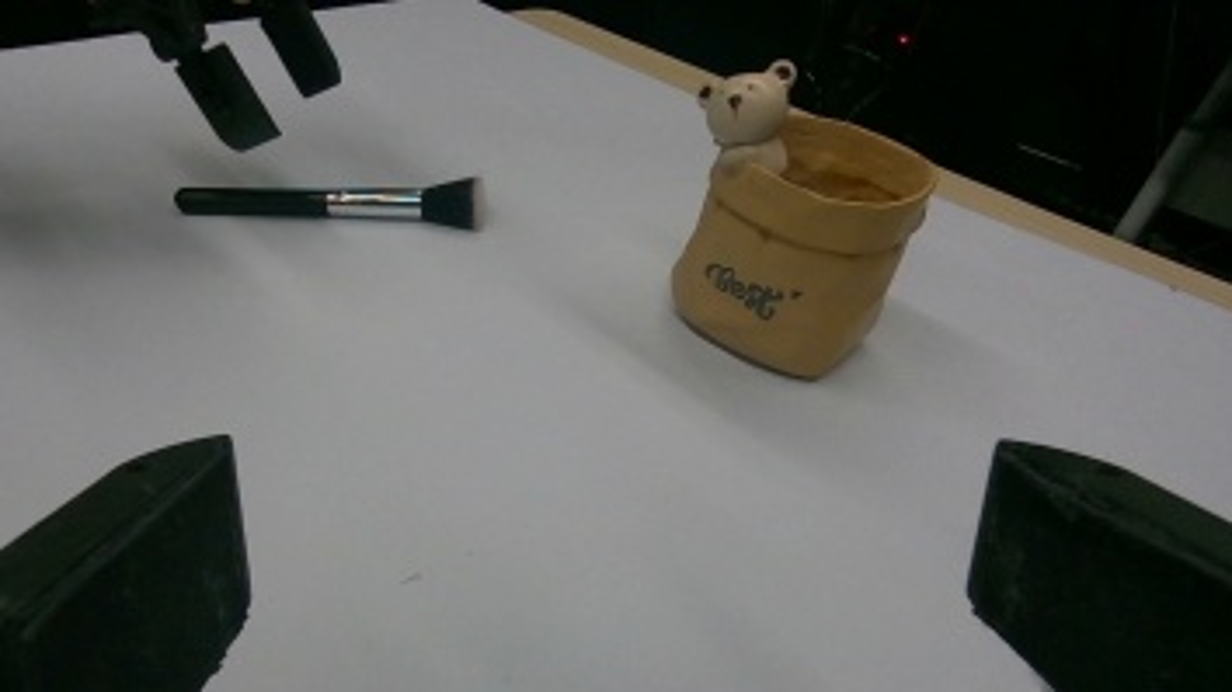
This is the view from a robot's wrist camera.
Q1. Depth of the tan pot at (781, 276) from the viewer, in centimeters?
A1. 27.3 cm

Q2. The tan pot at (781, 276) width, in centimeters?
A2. 7.2 cm

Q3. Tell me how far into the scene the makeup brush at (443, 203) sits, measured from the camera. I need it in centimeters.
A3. 36.6 cm

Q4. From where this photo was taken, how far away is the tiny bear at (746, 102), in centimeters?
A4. 25.4 cm

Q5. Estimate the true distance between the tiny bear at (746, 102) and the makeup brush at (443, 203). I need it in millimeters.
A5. 162 mm

